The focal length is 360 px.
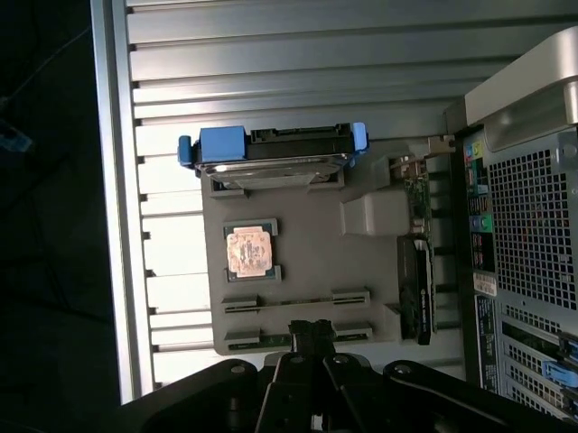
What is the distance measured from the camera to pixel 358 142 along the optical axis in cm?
21.0

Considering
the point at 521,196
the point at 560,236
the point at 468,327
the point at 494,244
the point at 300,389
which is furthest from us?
the point at 468,327

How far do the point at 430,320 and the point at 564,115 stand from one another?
176 millimetres

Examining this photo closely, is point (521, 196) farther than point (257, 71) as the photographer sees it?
No

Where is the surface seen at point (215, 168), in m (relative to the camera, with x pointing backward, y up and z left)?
(-0.224, 0.033, 0.046)

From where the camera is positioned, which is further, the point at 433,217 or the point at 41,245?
the point at 41,245

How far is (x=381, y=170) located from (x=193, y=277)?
0.218 meters

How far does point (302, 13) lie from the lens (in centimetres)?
37.2

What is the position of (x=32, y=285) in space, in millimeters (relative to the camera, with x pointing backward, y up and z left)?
(-1141, -210, 831)

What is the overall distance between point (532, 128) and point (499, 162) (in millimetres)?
43

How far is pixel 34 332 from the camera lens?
1143 mm

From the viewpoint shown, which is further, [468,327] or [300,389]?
[468,327]

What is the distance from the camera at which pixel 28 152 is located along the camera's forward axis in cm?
115.8

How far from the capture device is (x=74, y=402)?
1157 millimetres

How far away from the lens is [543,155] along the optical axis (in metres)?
0.254

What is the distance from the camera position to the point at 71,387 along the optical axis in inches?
45.35

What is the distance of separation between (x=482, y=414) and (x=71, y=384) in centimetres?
139.9

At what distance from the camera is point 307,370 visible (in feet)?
0.326

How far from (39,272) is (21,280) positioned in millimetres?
65

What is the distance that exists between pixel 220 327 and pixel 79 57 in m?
1.215

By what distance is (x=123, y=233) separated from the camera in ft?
1.219

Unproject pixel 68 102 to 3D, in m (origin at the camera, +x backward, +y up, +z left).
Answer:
(-1.166, 0.394, 0.728)

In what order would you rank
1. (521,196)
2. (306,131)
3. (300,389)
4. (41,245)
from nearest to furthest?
1. (300,389)
2. (306,131)
3. (521,196)
4. (41,245)
